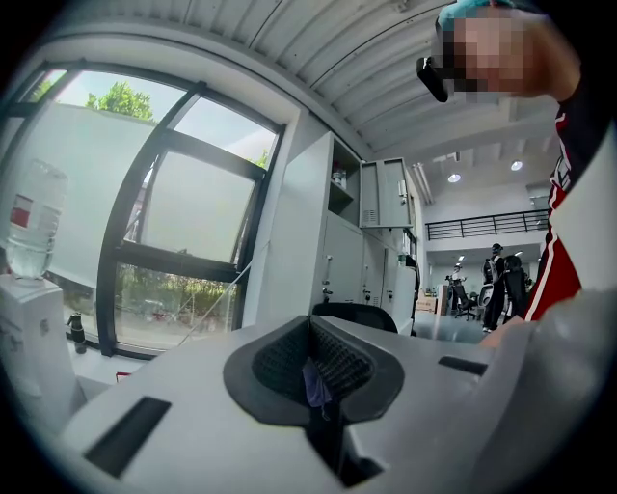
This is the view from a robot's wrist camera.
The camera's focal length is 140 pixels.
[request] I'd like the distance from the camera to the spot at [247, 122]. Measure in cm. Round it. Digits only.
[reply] 114
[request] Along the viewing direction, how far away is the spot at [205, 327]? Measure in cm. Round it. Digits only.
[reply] 90
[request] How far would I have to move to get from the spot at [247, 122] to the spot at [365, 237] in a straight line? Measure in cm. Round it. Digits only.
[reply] 156
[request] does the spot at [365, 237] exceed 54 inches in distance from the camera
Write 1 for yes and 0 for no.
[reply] 0
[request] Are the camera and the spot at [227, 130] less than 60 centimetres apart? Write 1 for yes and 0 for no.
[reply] 0
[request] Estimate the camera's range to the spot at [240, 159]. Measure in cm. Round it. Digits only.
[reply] 104
